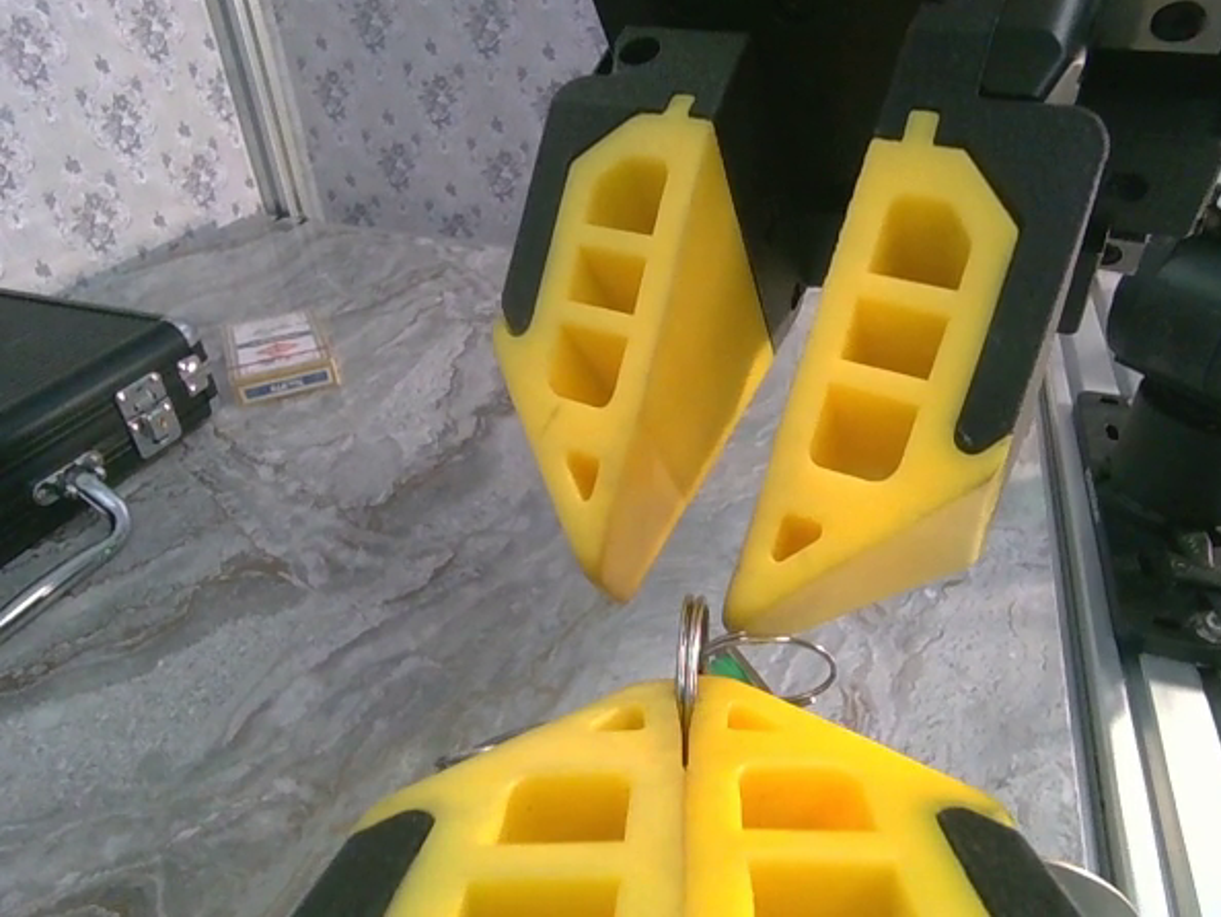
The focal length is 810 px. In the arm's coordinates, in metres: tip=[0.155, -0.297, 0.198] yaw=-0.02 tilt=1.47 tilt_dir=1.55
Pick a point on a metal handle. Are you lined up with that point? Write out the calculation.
Metal handle: pixel (79, 484)
Spot straight below the gripper: below the picture
Gap right in the picture ≈ -0.286 m
Gap up in the picture ≈ 0.244 m
Picture right, in the arm's axes = (cos(yaw), sin(yaw)) = (cos(-0.02), sin(-0.02)) = (1.000, -0.020)
Picture up, in the arm's axes = (-sin(yaw), cos(yaw)) = (0.020, 1.000)
Move = gap right × picture right + gap up × picture up = -0.286 × (1.000, -0.020) + 0.244 × (0.020, 1.000) = (-0.281, 0.250) m
New position = tip + move = (0.155, -0.297) + (-0.281, 0.250) = (-0.126, -0.047) m
Distance to move = √((-0.281)² + 0.250²) = 0.376 m
Lined up (within 0.02 m)? 0.376 ≥ 0.02, so no
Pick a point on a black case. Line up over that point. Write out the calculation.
Black case: pixel (70, 356)
Spot straight below the gripper: below the picture
Gap right in the picture ≈ -0.309 m
Gap up in the picture ≈ 0.298 m
Picture right, in the arm's axes = (cos(yaw), sin(yaw)) = (cos(-0.02), sin(-0.02)) = (1.000, -0.020)
Picture up, in the arm's axes = (-sin(yaw), cos(yaw)) = (0.020, 1.000)
Move = gap right × picture right + gap up × picture up = -0.309 × (1.000, -0.020) + 0.298 × (0.020, 1.000) = (-0.303, 0.304) m
New position = tip + move = (0.155, -0.297) + (-0.303, 0.304) = (-0.148, 0.007) m
Distance to move = √((-0.303)² + 0.304²) = 0.429 m
Lined up already (within 0.02 m)? 0.429 ≥ 0.02, so no
